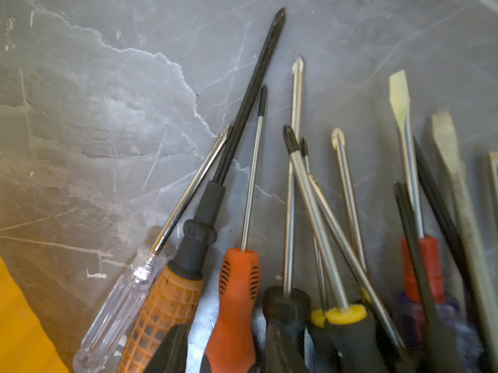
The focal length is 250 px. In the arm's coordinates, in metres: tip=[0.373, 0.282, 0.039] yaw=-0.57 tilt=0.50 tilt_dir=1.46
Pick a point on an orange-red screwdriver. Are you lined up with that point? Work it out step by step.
Orange-red screwdriver: pixel (237, 301)
Going straight down, the gripper lands at: (224, 326)
Offset right in the image ≈ 0.005 m
Offset up in the image ≈ 0.010 m
Image right, in the arm's axes = (cos(yaw), sin(yaw)) = (cos(-0.57), sin(-0.57)) = (0.842, -0.540)
Image up, in the arm's axes = (-sin(yaw), cos(yaw)) = (0.540, 0.842)
Move = offset right · image right + offset up · image up = 0.005 · (0.842, -0.540) + 0.010 · (0.540, 0.842) = (0.010, 0.006) m
New position = tip + move = (0.373, 0.282) + (0.010, 0.006) = (0.383, 0.288) m
Length of the move = √(0.010² + 0.006²) = 0.012 m
Lined up (within 0.02 m)? 0.012 < 0.02, so yes
